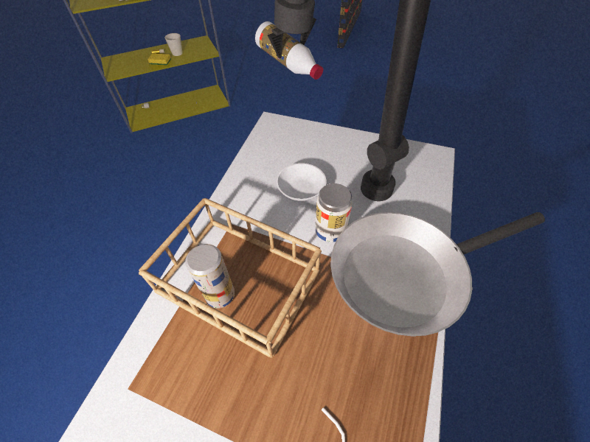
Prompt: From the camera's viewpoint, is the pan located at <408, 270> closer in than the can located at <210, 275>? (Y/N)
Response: N

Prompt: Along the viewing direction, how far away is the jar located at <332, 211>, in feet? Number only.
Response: 1.9

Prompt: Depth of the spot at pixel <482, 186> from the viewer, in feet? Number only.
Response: 5.4

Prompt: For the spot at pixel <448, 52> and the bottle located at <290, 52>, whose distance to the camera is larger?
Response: spot at pixel <448, 52>

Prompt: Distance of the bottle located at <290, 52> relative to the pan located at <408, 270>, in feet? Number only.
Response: 1.8

